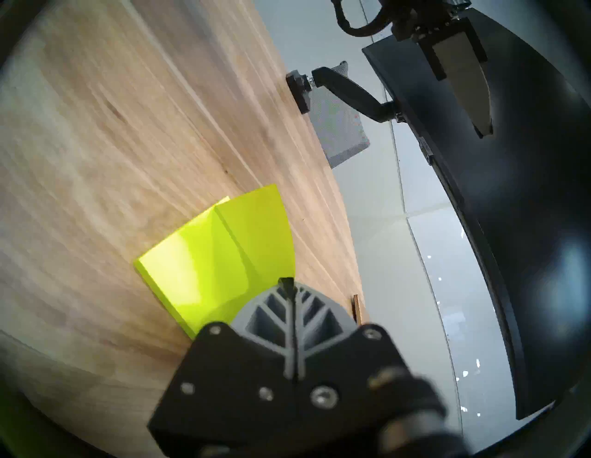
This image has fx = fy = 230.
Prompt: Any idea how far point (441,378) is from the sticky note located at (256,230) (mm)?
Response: 2519 millimeters

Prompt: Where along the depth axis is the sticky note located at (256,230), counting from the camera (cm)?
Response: 13.0 centimeters

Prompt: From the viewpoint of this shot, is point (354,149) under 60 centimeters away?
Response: nope

